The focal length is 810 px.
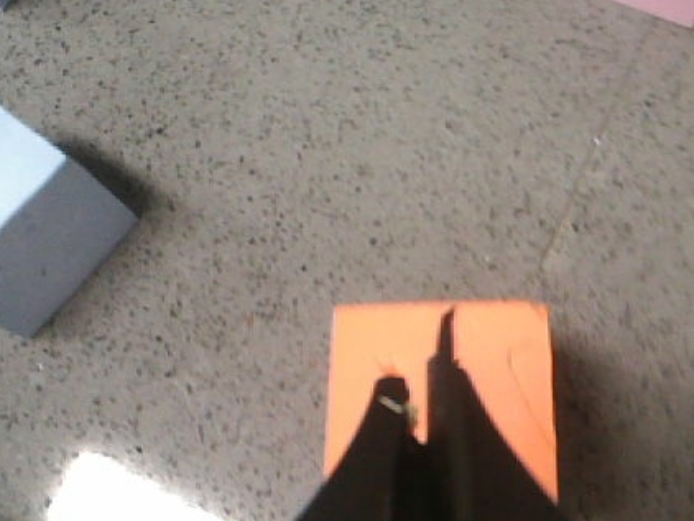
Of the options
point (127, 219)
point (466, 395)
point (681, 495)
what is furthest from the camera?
point (127, 219)

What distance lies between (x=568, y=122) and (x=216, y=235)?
145 mm

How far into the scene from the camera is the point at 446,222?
1.006ft

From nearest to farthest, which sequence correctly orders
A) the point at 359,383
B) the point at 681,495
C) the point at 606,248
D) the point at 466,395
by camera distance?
the point at 466,395, the point at 359,383, the point at 681,495, the point at 606,248

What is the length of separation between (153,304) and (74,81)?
0.110 m

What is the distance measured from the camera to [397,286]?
30.1cm

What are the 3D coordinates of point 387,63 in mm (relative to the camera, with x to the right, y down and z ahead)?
(17, -82, 334)

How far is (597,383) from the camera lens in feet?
0.913

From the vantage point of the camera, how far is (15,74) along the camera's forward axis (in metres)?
0.359

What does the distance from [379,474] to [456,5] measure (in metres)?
0.287

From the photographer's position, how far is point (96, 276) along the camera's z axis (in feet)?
1.053

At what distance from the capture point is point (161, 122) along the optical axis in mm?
340

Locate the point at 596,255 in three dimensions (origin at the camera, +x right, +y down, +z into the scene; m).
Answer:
(0.092, -0.002, 0.293)

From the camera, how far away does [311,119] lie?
330 millimetres

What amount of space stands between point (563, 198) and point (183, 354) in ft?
0.502

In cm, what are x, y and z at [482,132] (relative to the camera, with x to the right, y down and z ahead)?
(5.4, -5.1, 31.7)

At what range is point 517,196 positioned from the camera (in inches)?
12.03

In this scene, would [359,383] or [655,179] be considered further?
[655,179]

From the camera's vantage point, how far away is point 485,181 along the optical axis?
1.016ft

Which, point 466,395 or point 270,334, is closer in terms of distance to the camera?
point 466,395

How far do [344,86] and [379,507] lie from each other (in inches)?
10.65

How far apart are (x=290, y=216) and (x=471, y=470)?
0.238m

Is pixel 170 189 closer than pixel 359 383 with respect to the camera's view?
No
